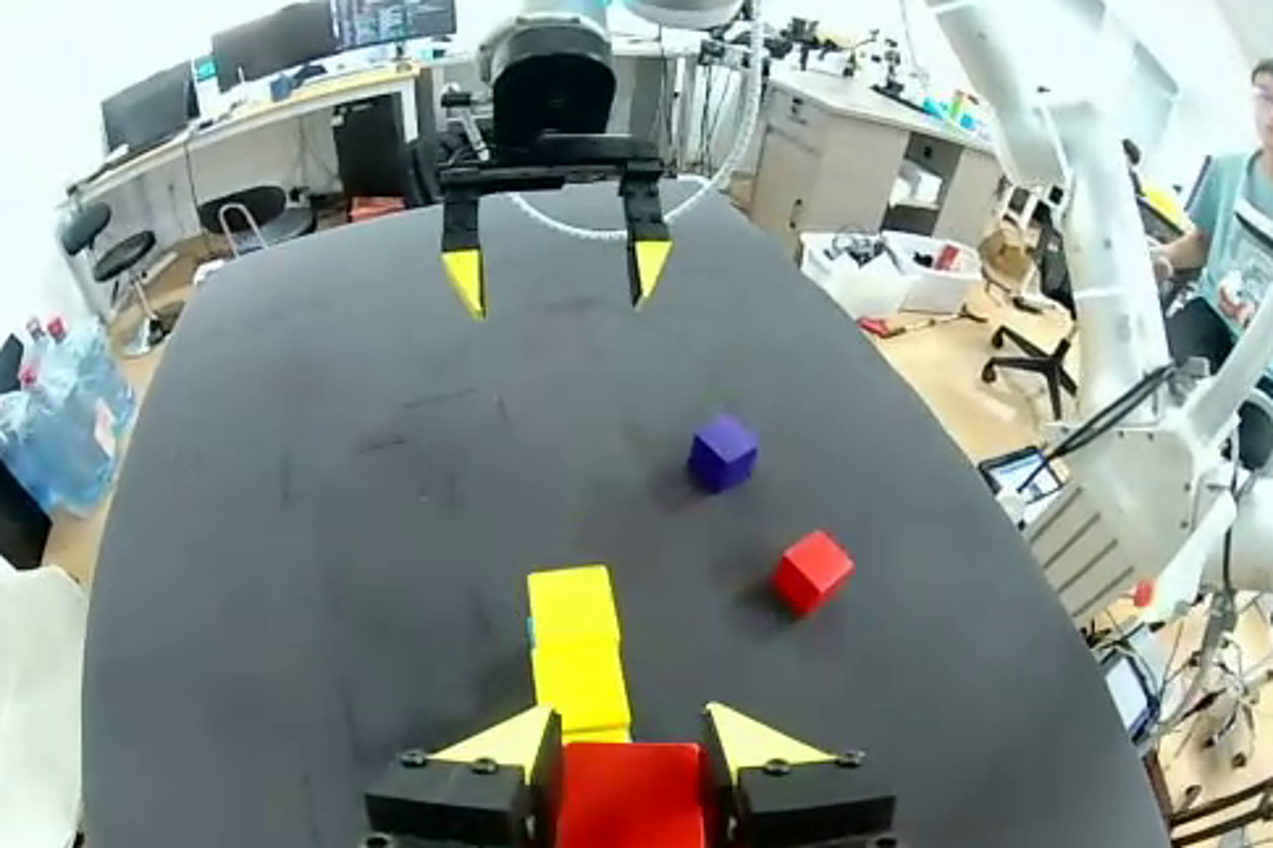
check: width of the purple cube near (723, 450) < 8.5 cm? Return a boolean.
true

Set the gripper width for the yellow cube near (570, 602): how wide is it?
approx. 3.0 cm

